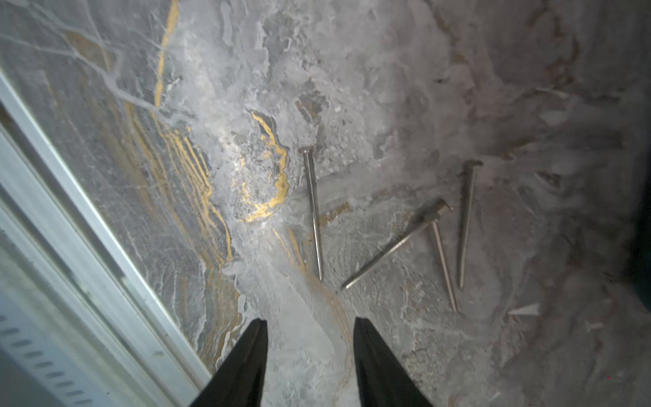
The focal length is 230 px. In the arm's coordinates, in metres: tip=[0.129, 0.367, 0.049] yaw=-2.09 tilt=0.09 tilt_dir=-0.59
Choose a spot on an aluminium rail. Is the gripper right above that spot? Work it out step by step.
Aluminium rail: at (70, 211)
Where the gripper would land: (317, 269)
Error right in the picture ≈ -0.131 m
Error up in the picture ≈ 0.033 m
Picture right, in the arm's axes = (cos(yaw), sin(yaw)) = (cos(-2.09), sin(-2.09)) = (-0.496, -0.868)
Picture up, in the arm's axes = (-sin(yaw), cos(yaw)) = (0.868, -0.496)
Move = error right × picture right + error up × picture up = -0.131 × (-0.496, -0.868) + 0.033 × (0.868, -0.496) = (0.094, 0.097) m
Target = tip + move = (0.129, 0.367) + (0.094, 0.097) = (0.223, 0.464) m
Length of the move = √(0.094² + 0.097²) = 0.135 m
Lined up (within 0.02 m)? 0.135 ≥ 0.02, so no
